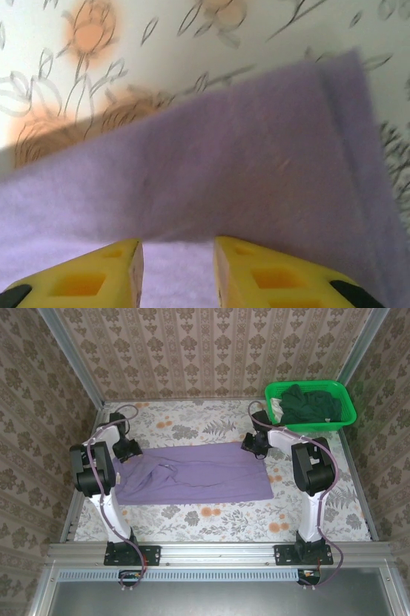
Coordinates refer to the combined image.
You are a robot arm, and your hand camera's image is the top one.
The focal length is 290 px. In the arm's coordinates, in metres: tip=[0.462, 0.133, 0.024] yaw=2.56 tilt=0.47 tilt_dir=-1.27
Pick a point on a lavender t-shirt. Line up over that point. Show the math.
Lavender t-shirt: pixel (232, 177)
Where the gripper would land: (183, 242)
Gap right in the picture ≈ 0.016 m
Gap up in the picture ≈ 0.023 m
Picture right, in the arm's axes = (cos(yaw), sin(yaw)) = (cos(2.56), sin(2.56)) = (-0.836, 0.549)
Picture up, in the arm's axes = (-sin(yaw), cos(yaw)) = (-0.549, -0.836)
Move = gap right × picture right + gap up × picture up = 0.016 × (-0.836, 0.549) + 0.023 × (-0.549, -0.836) = (-0.026, -0.010) m
New position = tip + move = (0.462, 0.133) + (-0.026, -0.010) = (0.436, 0.123) m
Length of the move = √((-0.026)² + (-0.010)²) = 0.028 m
Lined up to begin with (within 0.02 m)? 0.028 ≥ 0.02, so no
